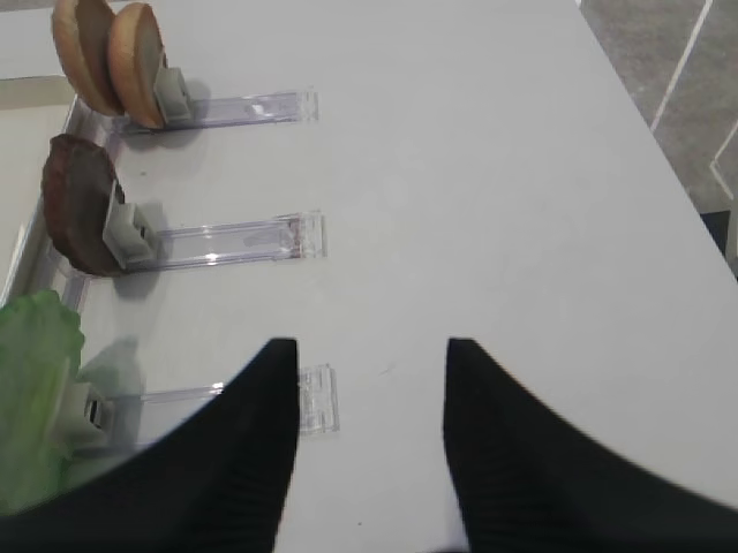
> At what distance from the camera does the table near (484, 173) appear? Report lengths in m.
0.44 m
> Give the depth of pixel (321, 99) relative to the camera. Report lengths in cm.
49 cm
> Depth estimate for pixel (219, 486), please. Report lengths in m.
0.06 m
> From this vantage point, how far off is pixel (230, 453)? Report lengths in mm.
73 mm
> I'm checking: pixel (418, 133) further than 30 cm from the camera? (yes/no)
yes
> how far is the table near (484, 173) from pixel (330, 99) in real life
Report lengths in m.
0.15 m
